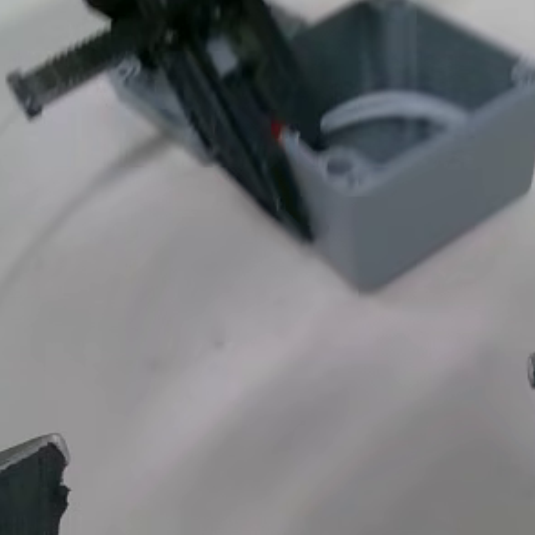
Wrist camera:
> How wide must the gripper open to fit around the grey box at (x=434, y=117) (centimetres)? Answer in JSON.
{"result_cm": 7.2}
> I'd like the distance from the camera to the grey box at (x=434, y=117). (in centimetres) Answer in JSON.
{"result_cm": 22.8}
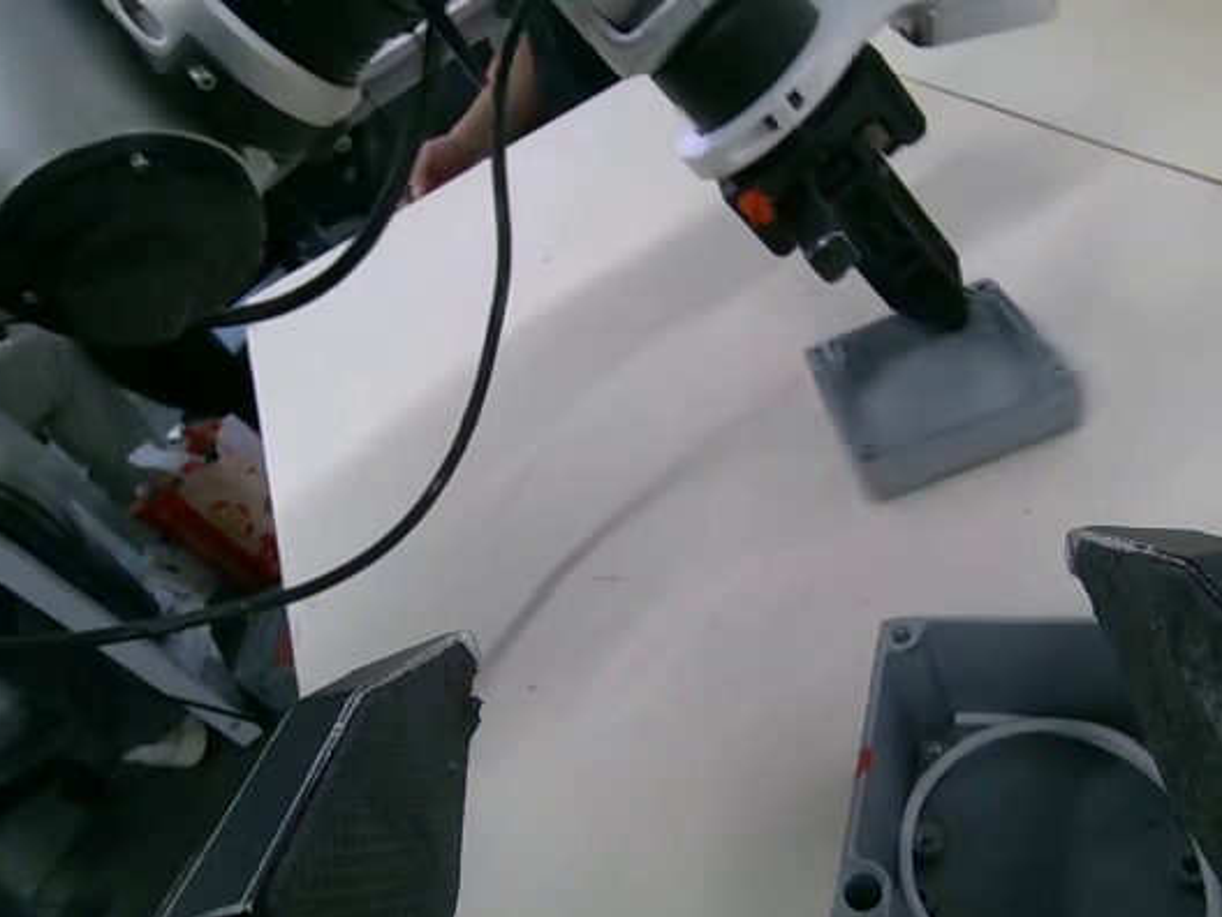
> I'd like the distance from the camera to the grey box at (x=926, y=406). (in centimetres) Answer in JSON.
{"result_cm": 29.4}
